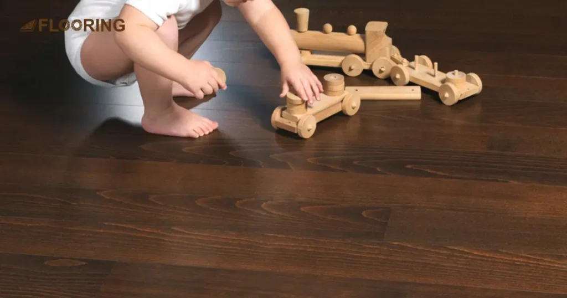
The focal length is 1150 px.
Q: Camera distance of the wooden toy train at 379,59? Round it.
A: 185 cm.
